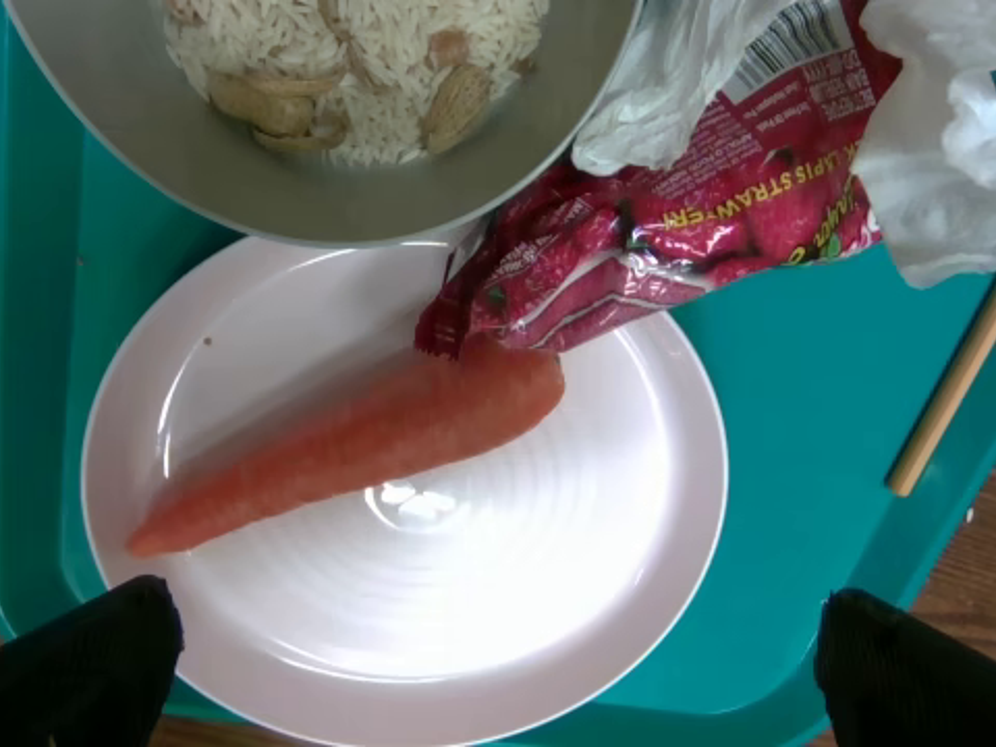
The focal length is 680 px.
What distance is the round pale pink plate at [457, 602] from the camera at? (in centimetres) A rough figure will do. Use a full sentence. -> From the viewpoint of this photo, the round pale pink plate at [457, 602] is 23 cm away.
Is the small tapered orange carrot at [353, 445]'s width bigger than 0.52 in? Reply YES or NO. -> YES
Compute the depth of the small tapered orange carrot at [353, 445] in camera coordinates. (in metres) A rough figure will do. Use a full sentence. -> The distance from the camera to the small tapered orange carrot at [353, 445] is 0.18 m.
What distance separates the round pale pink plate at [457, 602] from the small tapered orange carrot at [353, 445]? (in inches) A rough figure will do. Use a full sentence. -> The 3D distance between the round pale pink plate at [457, 602] and the small tapered orange carrot at [353, 445] comes to 3 in.
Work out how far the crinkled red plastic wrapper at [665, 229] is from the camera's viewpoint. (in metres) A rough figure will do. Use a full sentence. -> In camera coordinates, the crinkled red plastic wrapper at [665, 229] has a depth of 0.14 m.
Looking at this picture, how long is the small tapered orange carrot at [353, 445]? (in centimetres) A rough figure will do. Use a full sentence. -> The longest measurement of the small tapered orange carrot at [353, 445] is around 12 cm.
